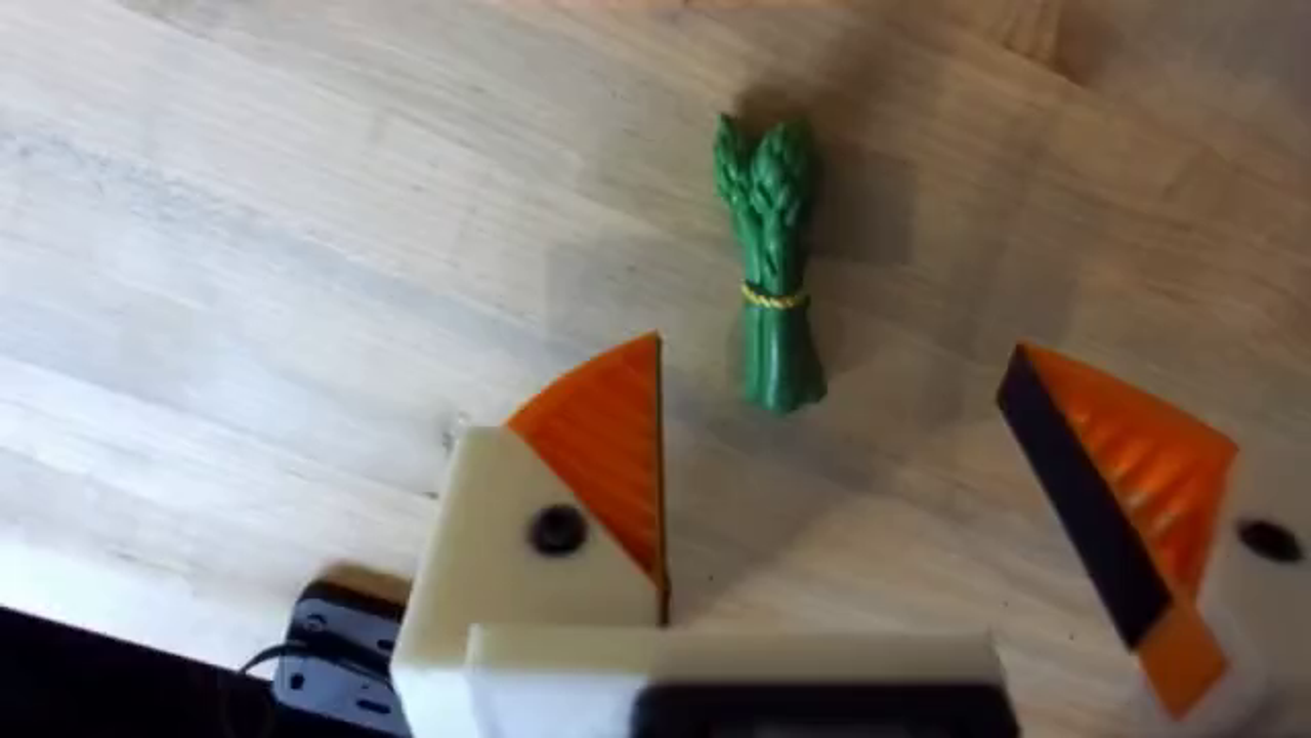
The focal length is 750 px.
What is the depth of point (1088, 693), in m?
0.318
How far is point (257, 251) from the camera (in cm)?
25.9
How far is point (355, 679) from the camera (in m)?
0.313
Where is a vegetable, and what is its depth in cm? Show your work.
Position in the image: (769, 263)
Edges: (763, 132), (776, 413)
Size in the image = sqrt((776 - 763)^2 + (413 - 132)^2) = 281 px
True size: about 9.0 cm
Distance from the camera = focal length * true size / size in the image = 750 * 9.0 / 281 = 24.0 cm
